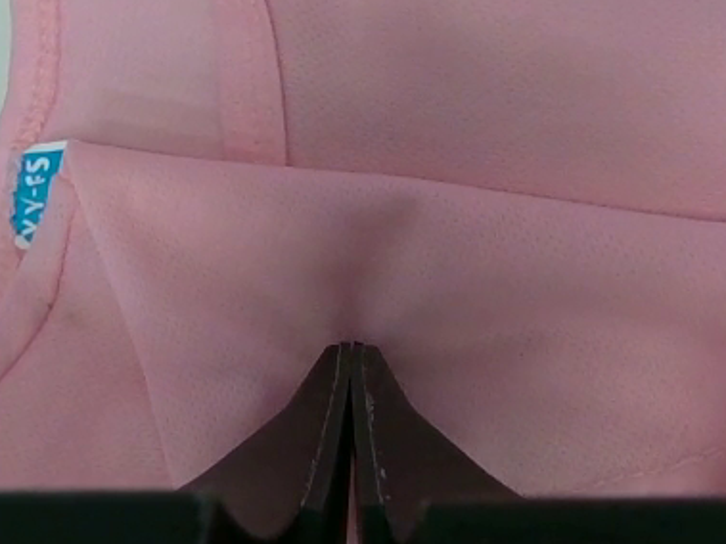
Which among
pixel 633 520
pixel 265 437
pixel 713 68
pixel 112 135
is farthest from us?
pixel 112 135

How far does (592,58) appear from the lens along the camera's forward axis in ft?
0.448

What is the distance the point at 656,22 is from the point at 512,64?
26 millimetres

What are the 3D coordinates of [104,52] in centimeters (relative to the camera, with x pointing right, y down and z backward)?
(-5.4, -4.6, -15.7)

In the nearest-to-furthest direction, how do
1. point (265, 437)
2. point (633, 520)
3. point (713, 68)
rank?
1. point (633, 520)
2. point (265, 437)
3. point (713, 68)

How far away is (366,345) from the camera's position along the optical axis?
143 millimetres

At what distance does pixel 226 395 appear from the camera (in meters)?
0.150

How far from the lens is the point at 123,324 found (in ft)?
0.519

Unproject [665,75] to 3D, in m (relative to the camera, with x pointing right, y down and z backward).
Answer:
(0.054, -0.035, -0.135)

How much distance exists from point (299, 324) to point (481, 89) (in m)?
0.057

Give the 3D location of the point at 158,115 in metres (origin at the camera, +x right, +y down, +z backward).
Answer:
(-0.042, -0.032, -0.154)

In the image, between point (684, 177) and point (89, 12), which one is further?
point (89, 12)

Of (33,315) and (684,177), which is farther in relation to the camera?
(33,315)

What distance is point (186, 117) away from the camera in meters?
0.153

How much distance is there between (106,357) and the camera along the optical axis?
16.1 cm

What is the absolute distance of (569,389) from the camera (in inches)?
5.45

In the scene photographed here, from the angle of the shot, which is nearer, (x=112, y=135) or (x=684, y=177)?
(x=684, y=177)

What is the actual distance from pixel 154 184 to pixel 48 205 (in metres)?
0.028

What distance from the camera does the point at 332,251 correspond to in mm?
143

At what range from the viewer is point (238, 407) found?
15.0 centimetres

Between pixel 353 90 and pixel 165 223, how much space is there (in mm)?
45

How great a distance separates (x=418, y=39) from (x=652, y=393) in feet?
0.257

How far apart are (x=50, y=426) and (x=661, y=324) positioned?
12.8 cm
